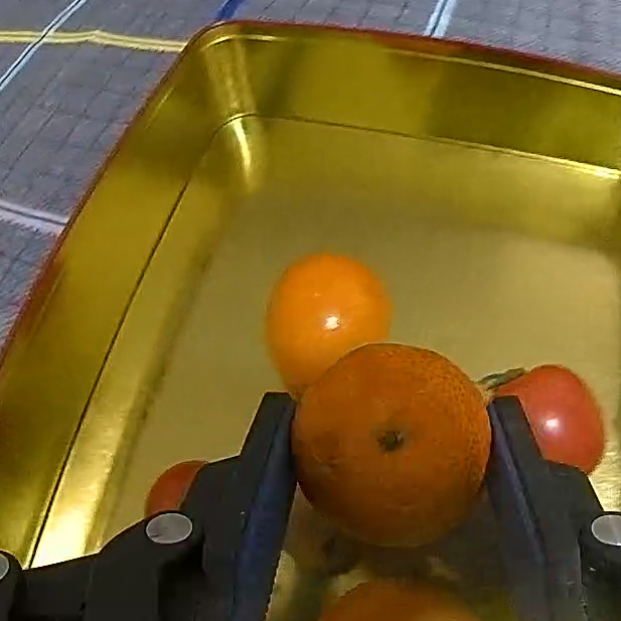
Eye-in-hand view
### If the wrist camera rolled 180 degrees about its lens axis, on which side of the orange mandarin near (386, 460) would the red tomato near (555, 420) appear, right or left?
Left.

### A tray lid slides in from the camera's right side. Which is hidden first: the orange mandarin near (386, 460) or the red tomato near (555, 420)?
The red tomato.

